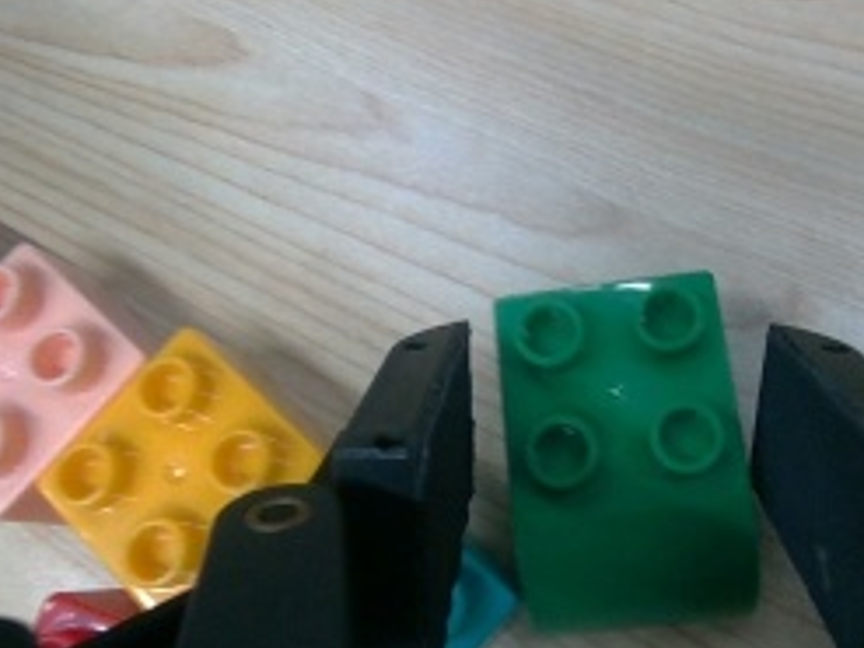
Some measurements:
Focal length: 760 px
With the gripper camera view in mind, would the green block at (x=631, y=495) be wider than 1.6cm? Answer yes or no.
Yes.

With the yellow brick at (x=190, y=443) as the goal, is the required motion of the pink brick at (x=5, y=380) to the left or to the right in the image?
Right.

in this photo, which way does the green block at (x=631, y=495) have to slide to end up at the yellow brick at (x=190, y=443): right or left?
Left.

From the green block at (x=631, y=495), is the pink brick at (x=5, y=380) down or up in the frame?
Up.

